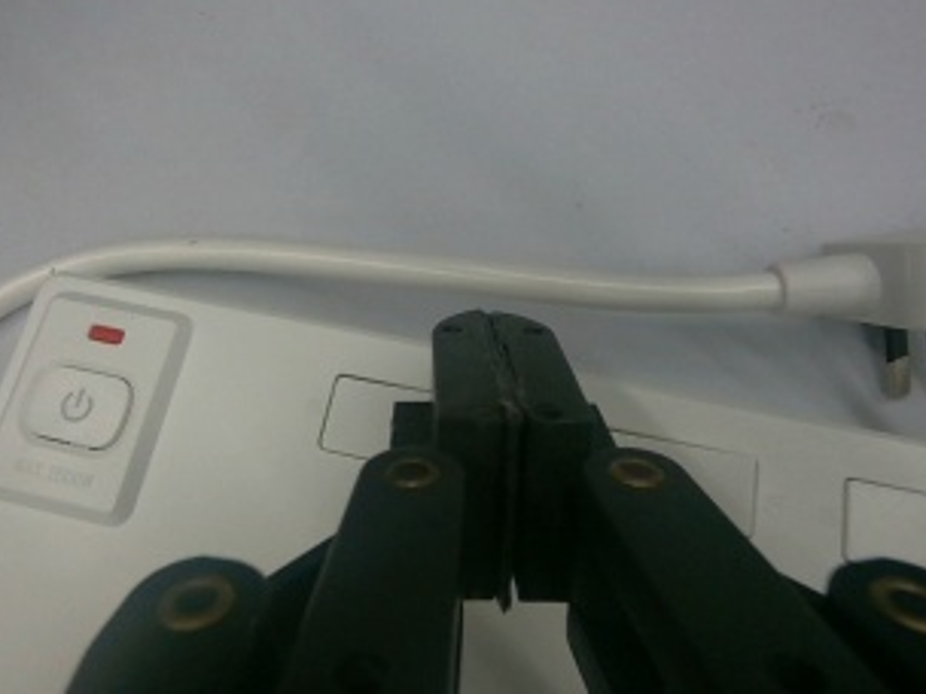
the power button width, estimated: 0.5 inches.
estimated 3D distance, the power strip seen at (184, 427) to the power button seen at (77, 403): 0.8 inches.
